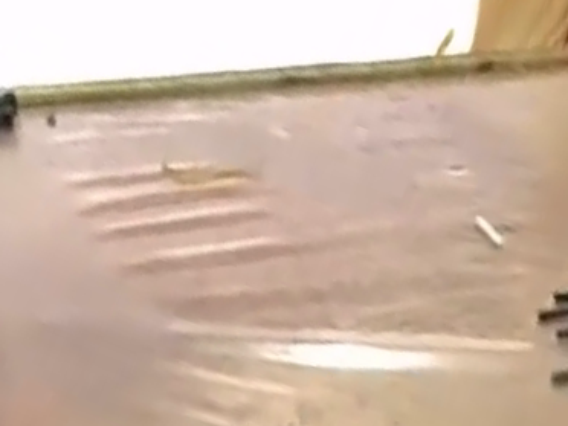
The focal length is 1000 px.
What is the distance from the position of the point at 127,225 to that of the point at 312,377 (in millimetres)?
254

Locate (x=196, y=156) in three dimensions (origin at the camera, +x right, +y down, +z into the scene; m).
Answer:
(-0.086, -0.055, 0.996)

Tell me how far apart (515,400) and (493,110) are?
480mm

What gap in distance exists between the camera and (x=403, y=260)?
0.878 m

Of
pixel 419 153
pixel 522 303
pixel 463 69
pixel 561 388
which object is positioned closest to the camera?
pixel 561 388

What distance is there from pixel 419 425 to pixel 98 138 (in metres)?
0.456

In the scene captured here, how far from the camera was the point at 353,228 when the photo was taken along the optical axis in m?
0.923

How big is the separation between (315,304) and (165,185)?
0.233 metres

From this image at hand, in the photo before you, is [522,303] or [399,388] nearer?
[399,388]

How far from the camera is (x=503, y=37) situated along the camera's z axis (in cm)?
236.9

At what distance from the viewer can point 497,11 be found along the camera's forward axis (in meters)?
2.393

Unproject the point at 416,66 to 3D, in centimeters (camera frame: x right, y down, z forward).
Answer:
(15.6, -17.3, 118.2)

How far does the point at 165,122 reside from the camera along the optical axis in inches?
40.52

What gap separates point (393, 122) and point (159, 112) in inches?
9.65

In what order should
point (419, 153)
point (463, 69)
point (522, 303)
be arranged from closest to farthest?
point (522, 303) → point (419, 153) → point (463, 69)

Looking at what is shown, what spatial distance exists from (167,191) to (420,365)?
0.322 meters

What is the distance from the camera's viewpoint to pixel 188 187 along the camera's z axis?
956 millimetres

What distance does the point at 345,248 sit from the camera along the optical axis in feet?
2.956

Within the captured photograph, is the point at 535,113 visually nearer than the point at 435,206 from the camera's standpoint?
No

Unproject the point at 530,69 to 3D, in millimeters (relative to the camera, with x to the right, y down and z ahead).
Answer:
(299, -174, 1207)

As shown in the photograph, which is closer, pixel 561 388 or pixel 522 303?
pixel 561 388

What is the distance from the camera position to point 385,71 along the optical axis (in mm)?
1177

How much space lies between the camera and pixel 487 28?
7.828ft
